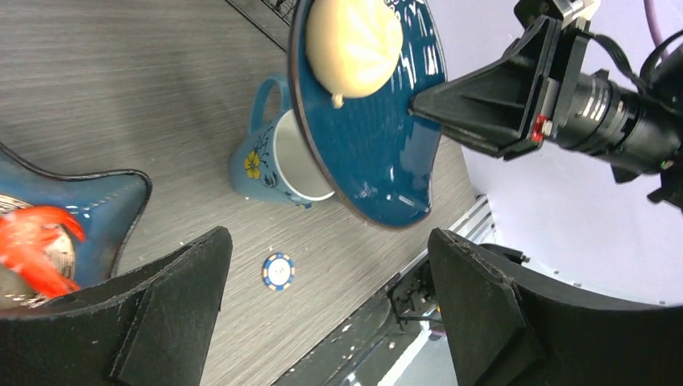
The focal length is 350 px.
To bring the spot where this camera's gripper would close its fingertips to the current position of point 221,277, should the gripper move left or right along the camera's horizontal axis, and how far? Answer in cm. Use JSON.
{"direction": "left", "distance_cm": 4.3}

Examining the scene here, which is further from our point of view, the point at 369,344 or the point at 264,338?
the point at 369,344

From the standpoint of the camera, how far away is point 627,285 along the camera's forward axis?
657 mm

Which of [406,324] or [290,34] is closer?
[290,34]

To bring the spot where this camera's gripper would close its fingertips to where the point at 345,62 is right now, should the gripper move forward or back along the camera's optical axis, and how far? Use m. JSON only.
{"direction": "forward", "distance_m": 0.022}

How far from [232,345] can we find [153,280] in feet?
0.921

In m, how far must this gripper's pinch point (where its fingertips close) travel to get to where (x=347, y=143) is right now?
0.074

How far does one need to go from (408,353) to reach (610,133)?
39.9 centimetres

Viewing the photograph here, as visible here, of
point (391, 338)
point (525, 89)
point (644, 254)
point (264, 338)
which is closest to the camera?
point (525, 89)

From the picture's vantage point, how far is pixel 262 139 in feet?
0.924

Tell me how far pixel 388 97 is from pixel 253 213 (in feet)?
0.657

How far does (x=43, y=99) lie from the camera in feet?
0.842

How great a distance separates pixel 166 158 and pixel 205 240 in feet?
0.735

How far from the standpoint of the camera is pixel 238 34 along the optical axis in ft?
1.261

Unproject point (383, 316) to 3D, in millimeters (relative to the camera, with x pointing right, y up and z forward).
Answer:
(60, -174, 492)

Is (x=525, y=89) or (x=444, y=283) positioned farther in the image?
(x=525, y=89)

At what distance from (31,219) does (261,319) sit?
0.212 metres

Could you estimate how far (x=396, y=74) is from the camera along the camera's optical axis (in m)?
0.249

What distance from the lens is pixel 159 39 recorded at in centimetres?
32.2

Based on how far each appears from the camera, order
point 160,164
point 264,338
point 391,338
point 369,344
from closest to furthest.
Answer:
point 160,164 < point 264,338 < point 369,344 < point 391,338

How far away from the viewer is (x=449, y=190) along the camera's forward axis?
2.220 ft

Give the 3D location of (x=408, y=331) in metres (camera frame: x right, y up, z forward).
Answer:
(0.101, -0.207, 0.521)

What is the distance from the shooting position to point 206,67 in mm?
352

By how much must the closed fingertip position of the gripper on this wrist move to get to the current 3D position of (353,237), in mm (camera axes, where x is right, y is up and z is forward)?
(19, -41, 321)

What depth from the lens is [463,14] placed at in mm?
689

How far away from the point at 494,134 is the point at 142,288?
246 mm

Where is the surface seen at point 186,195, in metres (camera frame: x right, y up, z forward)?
(-0.144, -0.001, 0.322)
